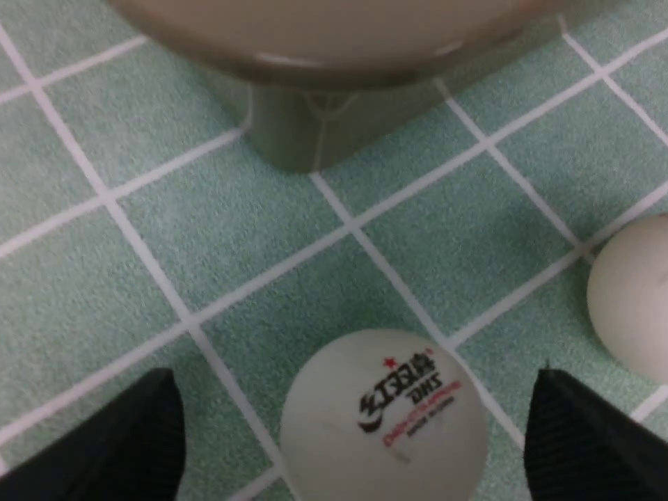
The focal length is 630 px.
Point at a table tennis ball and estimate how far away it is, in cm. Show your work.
Location: (383, 435)
Edges: (282, 415), (486, 415)
Apparent size = 486 - 282 = 204 px
Real size ~ 3.7 cm
Distance = focal length * real size / apparent size = 630 * 3.7 / 204 = 11.4 cm
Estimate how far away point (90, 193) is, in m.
0.159
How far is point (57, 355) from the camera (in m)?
0.142
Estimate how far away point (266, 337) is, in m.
0.149
